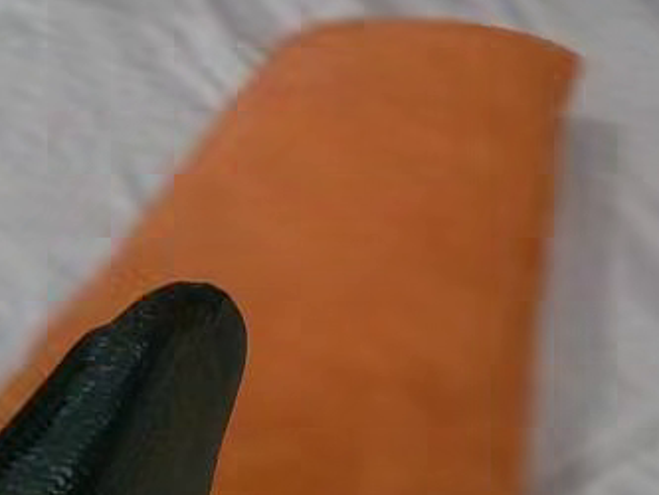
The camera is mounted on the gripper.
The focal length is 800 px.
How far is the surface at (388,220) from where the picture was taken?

Roughly 34.6 centimeters

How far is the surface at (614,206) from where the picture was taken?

Roughly 50.3 centimeters

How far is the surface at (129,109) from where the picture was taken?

Roughly 65.6 centimeters

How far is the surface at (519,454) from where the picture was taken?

Roughly 27.8 centimeters

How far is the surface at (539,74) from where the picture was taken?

Roughly 49.2 centimeters

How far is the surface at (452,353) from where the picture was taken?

Roughly 28.6 centimeters

